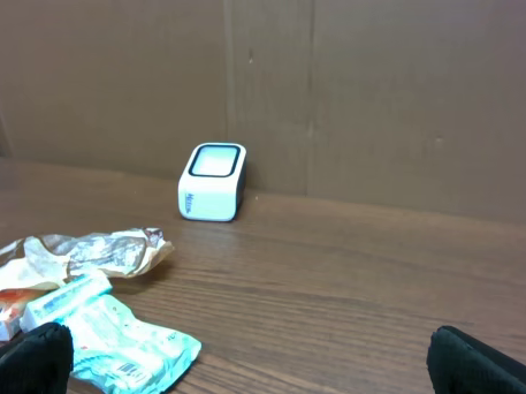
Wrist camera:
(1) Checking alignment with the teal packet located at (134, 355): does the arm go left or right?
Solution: left
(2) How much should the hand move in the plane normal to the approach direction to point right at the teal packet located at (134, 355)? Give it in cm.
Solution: left by 9.5 centimeters, down by 16.1 centimeters
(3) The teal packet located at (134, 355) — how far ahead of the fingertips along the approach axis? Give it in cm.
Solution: 14.8 centimeters
